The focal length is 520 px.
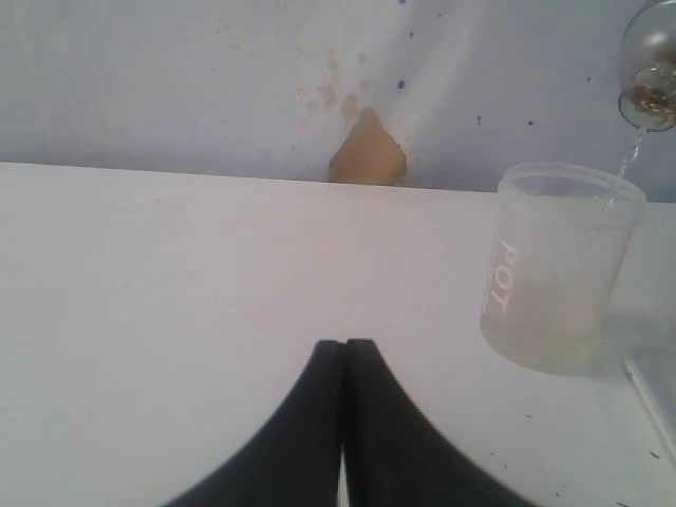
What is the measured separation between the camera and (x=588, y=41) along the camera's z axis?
0.589m

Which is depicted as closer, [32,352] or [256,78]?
[32,352]

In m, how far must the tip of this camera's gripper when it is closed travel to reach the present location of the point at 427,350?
0.301

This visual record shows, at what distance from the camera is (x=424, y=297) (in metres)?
0.463

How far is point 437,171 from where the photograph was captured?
0.707m

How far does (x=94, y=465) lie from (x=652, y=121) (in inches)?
16.40

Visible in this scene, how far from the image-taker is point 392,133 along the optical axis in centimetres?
67.1

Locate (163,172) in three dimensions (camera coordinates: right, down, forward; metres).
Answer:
(-0.230, -0.076, 0.695)

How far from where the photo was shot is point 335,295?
458mm

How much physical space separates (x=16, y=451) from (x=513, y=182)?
1.203ft

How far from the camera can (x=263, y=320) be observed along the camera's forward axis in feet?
1.390

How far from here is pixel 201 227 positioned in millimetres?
550

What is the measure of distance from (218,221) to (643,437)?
0.423 metres

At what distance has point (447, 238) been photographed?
0.565m

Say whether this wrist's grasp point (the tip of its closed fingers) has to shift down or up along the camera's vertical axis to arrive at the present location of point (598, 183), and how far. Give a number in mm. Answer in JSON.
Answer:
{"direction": "up", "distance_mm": 64}

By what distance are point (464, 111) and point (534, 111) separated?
8.7 centimetres

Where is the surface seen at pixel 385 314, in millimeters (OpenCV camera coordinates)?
(41, 71, 439)

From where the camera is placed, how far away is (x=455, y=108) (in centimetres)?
64.9

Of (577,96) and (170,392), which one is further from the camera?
(577,96)

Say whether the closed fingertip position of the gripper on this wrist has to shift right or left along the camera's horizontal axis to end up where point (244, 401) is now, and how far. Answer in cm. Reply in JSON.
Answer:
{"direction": "left", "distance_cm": 6.4}

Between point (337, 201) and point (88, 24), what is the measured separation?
13.68 inches

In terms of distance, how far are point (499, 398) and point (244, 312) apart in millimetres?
207

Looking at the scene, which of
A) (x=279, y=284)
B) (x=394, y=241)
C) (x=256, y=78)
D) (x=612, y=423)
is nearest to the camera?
(x=612, y=423)

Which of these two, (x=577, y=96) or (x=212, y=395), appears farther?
(x=577, y=96)

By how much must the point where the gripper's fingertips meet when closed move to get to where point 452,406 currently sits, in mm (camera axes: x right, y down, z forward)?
(79, 90, 241)

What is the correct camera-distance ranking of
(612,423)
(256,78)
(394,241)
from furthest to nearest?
(256,78), (394,241), (612,423)

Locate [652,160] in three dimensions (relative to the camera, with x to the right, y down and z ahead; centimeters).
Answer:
(41.4, -9.2, 68.8)
